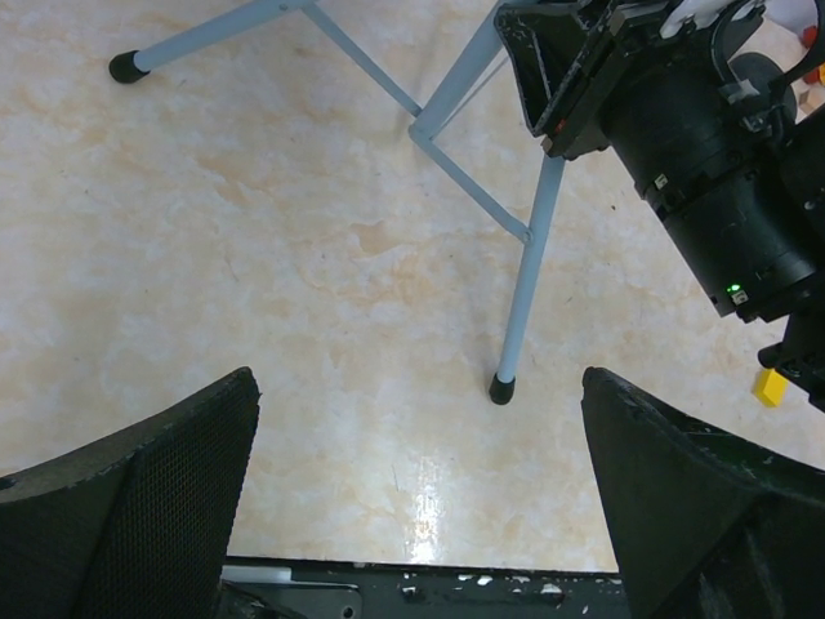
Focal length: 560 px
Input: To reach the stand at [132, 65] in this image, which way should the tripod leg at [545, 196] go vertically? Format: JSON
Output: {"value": "up"}
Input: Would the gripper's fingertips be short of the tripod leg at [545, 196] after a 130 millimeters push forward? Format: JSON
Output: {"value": true}
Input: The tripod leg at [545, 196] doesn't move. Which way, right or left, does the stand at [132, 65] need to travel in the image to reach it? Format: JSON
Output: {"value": "right"}
